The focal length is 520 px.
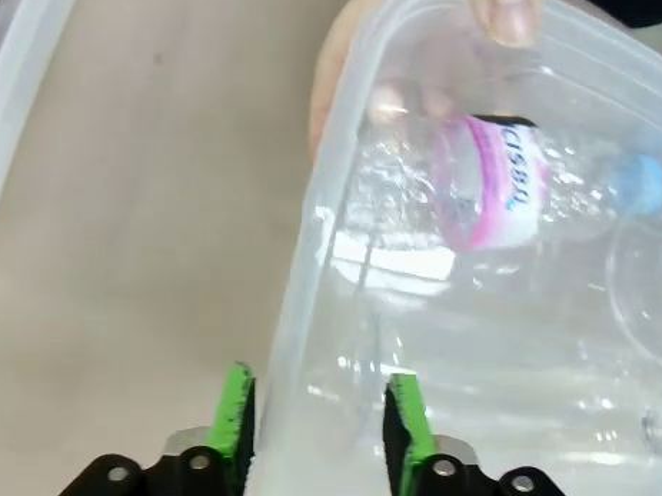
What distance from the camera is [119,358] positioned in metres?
0.313

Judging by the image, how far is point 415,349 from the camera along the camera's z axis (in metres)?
0.318

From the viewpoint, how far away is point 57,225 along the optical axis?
0.297m

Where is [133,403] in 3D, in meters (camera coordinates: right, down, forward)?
(-0.131, 0.104, 0.318)

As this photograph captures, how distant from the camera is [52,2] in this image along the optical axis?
0.913ft

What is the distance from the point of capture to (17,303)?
0.968 feet

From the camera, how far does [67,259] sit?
0.300 meters

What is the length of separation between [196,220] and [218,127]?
0.060 meters

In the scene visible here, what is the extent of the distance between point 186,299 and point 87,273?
2.62 inches

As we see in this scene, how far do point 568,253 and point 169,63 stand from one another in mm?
288

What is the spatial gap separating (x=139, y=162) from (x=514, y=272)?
0.248 metres

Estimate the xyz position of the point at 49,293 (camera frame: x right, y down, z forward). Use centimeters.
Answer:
(-18.1, 2.8, 29.9)

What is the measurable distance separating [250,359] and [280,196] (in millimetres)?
108

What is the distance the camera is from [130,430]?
1.046 feet

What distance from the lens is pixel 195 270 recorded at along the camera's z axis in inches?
12.56

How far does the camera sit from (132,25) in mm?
294

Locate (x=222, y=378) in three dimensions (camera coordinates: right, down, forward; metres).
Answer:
(-0.071, 0.086, 0.329)

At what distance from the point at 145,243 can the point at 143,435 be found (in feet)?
0.432
